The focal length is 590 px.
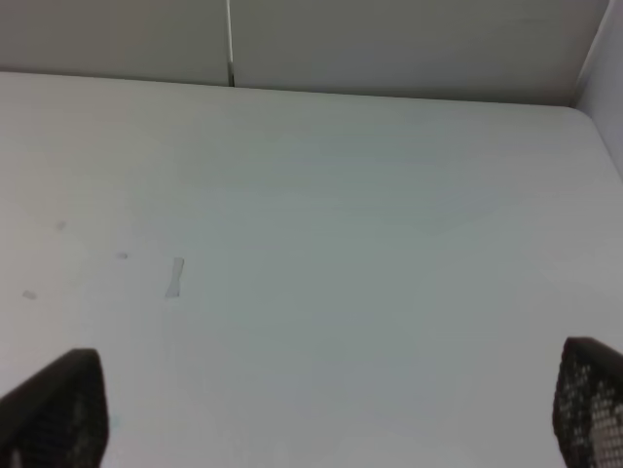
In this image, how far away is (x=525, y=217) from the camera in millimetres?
569

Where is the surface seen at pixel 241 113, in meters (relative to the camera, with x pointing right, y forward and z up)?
(-0.083, 0.685, 0.142)

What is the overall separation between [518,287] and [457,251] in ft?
0.195

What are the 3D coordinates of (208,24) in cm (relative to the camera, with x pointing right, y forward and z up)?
(-12.7, 72.3, 25.6)

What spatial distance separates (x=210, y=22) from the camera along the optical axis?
28.37 inches

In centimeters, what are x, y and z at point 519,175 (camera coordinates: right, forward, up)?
(21.3, 62.1, 6.4)

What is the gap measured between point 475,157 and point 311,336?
0.304 meters

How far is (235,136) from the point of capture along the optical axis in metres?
0.646

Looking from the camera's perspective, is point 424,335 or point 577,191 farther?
point 577,191

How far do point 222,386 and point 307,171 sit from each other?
0.259 meters

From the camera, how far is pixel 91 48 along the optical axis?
2.458 ft

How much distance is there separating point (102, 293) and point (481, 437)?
0.300 m

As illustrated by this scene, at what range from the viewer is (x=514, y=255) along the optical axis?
1.737 feet

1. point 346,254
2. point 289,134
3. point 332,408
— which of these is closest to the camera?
point 332,408

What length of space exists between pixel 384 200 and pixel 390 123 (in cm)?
14.8

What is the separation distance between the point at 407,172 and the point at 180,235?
0.790 ft

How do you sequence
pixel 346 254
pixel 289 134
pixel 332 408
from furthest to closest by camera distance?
1. pixel 289 134
2. pixel 346 254
3. pixel 332 408

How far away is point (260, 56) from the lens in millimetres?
747

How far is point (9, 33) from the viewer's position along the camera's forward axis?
73.9 centimetres

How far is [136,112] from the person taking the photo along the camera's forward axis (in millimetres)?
674

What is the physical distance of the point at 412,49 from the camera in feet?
2.411

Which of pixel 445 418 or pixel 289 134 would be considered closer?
pixel 445 418
